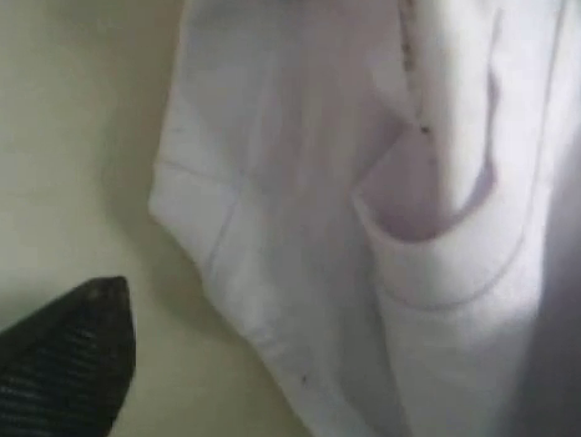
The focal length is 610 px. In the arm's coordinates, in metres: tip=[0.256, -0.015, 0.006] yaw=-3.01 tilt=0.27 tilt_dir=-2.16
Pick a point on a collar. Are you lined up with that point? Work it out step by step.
Collar: pixel (445, 262)
Spot straight below the gripper: (382, 323)
Offset right in the image ≈ 0.009 m
Offset up in the image ≈ 0.015 m
Image right, in the arm's axes = (cos(yaw), sin(yaw)) = (cos(-3.01), sin(-3.01)) = (-0.991, -0.131)
Image up, in the arm's axes = (-sin(yaw), cos(yaw)) = (0.131, -0.991)
Move = offset right * image right + offset up * image up = 0.009 * (-0.991, -0.131) + 0.015 * (0.131, -0.991) = (-0.007, -0.016) m
Target = tip + move = (0.256, -0.015) + (-0.007, -0.016) = (0.249, -0.031) m
Length of the move = sqrt((-0.007)^2 + (-0.016)^2) = 0.017 m
Lined up (within 0.02 m)? 0.017 < 0.02, so yes
